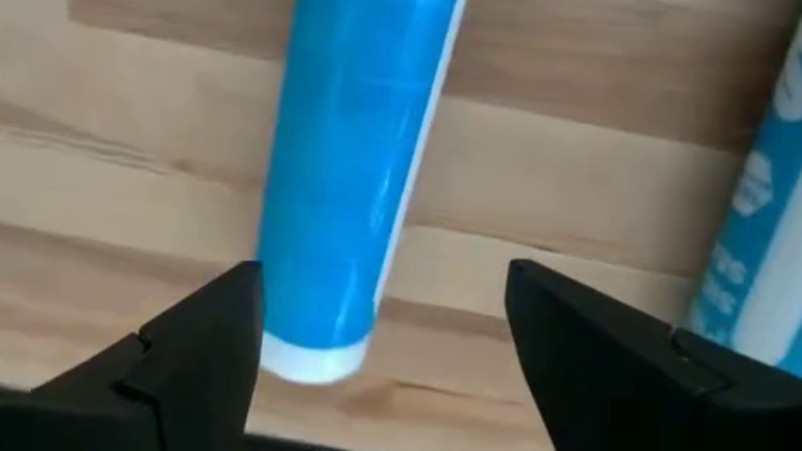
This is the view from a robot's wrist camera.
Operator: Were the blue canister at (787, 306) dragged directly away from the gripper, would it drift right or left in this view?
Robot: right
Operator: Between saying the blue canister is on the photo's right and saying it is on the photo's left, which is the mistake, the first or the second?
Robot: the second
